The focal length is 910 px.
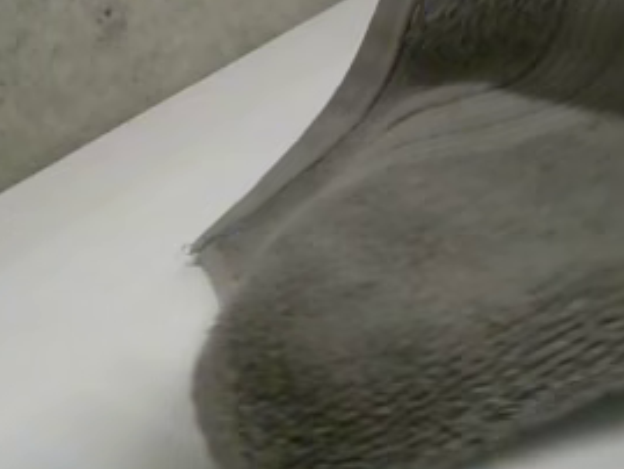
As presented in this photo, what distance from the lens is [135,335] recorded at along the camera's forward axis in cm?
33.7

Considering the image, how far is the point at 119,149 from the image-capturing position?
61.1 cm

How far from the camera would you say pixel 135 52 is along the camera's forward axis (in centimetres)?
68.9

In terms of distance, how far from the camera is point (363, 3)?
0.774 m

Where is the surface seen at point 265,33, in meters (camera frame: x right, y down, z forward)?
(-0.039, -0.168, 0.759)

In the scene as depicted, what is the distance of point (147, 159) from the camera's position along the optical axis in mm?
561

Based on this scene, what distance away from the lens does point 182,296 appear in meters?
0.356

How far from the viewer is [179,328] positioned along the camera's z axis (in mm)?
330

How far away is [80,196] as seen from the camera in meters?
0.538

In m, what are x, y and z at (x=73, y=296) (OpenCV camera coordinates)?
(-0.103, 0.026, 0.396)

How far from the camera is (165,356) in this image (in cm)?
31.2
